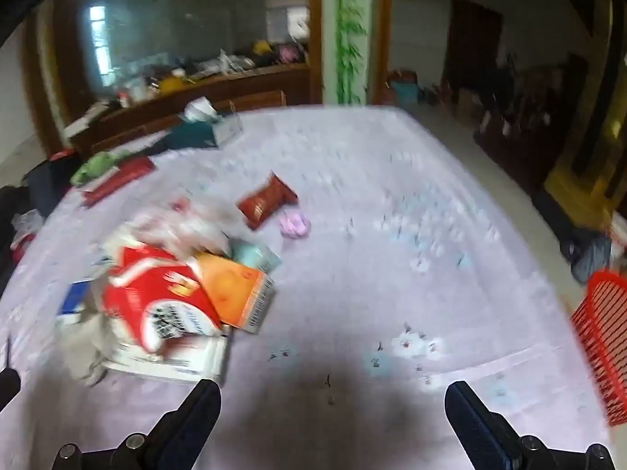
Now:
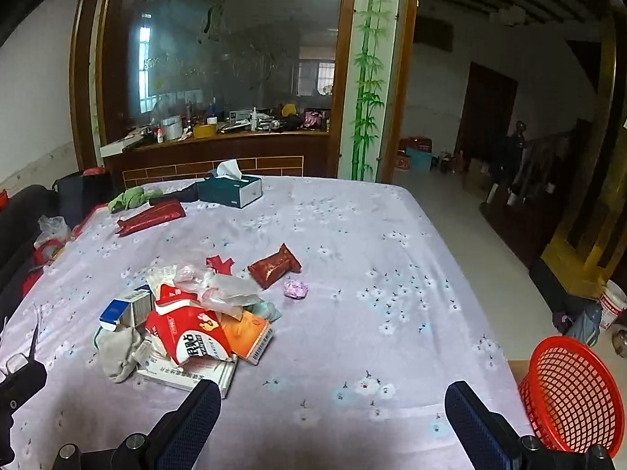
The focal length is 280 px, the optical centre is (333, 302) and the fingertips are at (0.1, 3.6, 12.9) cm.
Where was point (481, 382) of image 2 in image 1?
[540, 328]
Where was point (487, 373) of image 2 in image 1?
[545, 314]
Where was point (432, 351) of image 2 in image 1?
[477, 290]
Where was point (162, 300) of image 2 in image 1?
[121, 267]
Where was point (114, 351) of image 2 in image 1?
[81, 347]
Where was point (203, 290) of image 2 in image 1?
[173, 240]
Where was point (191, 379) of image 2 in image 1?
[173, 367]
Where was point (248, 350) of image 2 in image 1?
[241, 316]
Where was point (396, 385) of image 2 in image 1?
[445, 339]
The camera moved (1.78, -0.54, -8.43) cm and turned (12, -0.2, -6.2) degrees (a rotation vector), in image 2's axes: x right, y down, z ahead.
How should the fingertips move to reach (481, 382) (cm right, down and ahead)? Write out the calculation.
Match in image 1: (540, 328)
Lens distortion: too large to triangulate
Depth ≈ 28.8 cm
Right of the camera ≈ 17.5 cm
Down from the camera ≈ 9.5 cm
From the fingertips = (right, down, depth) - fingertips = (17.5, 9.5, 28.8) - (0.1, 3.6, 12.9) = (17.4, 5.9, 15.9) cm
If I closed now, would that point be between the fingertips? no
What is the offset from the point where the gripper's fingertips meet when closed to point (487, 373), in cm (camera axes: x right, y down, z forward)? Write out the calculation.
Match in image 1: (545, 314)
Lens distortion: too large to triangulate
Depth ≈ 29.7 cm
Right of the camera ≈ 18.8 cm
Down from the camera ≈ 8.6 cm
From the fingertips = (right, down, depth) - fingertips = (18.8, 8.6, 29.7) - (0.1, 3.6, 12.9) = (18.7, 5.0, 16.8) cm
If I closed now, would that point be between the fingertips? no
